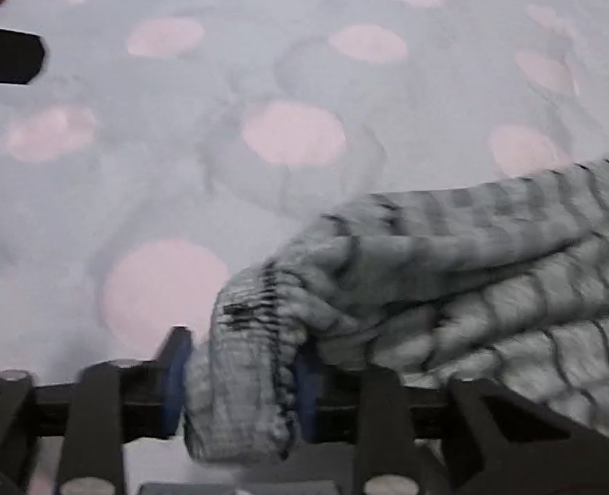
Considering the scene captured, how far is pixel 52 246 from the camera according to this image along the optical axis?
277 mm

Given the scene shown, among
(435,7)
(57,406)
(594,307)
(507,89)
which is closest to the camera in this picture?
(57,406)

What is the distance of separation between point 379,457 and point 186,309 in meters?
0.203

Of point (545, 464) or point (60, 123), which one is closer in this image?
point (545, 464)

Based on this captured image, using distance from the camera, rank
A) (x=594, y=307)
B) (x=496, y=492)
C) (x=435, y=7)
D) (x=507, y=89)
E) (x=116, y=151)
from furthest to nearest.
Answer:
1. (x=435, y=7)
2. (x=507, y=89)
3. (x=116, y=151)
4. (x=594, y=307)
5. (x=496, y=492)

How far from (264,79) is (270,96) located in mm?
25

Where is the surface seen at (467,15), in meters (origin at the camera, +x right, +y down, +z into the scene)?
(0.186, -0.252, 0.511)

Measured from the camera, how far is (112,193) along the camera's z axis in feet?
1.007

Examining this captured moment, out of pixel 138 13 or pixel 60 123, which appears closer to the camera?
pixel 60 123

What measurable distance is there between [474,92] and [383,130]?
0.108 m

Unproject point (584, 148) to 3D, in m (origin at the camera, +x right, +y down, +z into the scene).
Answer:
(0.233, -0.077, 0.374)

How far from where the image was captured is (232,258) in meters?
0.280

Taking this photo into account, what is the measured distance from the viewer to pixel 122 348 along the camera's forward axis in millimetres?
241

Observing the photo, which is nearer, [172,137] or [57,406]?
[57,406]

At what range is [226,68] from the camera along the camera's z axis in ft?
1.333

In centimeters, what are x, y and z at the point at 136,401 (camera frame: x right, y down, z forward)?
(-3.0, 2.9, 8.8)

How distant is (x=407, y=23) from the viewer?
1.579 feet

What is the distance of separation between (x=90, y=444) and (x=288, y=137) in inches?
12.02

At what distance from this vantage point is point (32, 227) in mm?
284

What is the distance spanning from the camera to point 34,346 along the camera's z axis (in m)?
0.235

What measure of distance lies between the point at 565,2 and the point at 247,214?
1.927 feet

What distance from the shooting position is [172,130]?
351mm

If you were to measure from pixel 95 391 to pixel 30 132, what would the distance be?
0.327 m
